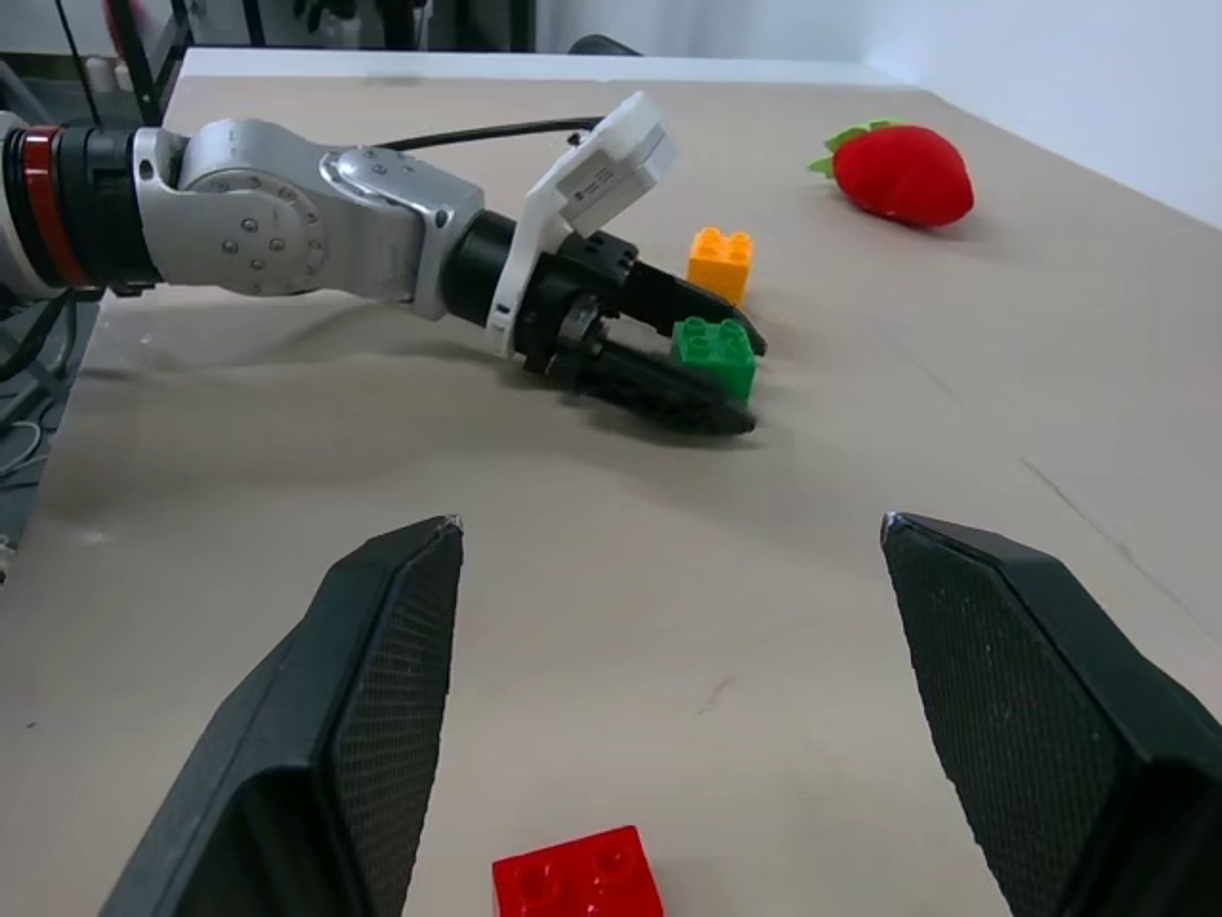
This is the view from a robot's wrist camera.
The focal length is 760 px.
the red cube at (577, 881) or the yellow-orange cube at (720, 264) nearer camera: The red cube.
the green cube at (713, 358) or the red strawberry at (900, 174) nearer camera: The green cube.
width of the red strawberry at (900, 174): 60 mm.
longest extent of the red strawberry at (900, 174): 101 mm.
